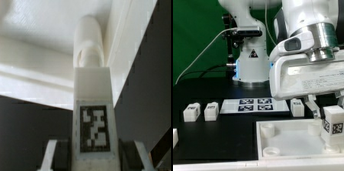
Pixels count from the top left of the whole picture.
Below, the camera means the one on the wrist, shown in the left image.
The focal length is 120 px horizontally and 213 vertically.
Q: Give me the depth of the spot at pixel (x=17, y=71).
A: 5.3 in
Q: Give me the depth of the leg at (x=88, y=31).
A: 5.1 in
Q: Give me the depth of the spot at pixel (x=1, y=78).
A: 5.5 in
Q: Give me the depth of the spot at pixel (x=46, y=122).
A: 9.0 in
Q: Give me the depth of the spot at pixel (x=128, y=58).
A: 5.0 in
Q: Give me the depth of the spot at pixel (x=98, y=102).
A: 3.2 in
